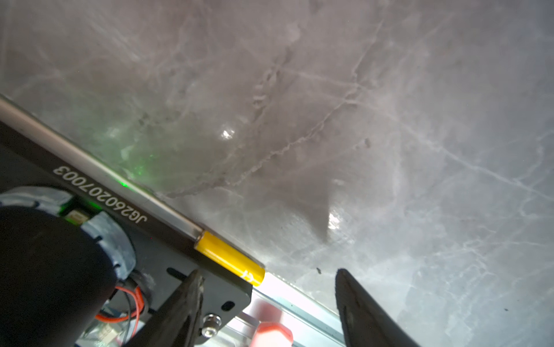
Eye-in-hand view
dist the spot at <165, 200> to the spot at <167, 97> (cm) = 4.9
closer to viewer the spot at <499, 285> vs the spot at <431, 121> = spot at <431, 121>
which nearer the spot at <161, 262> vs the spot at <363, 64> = spot at <363, 64>
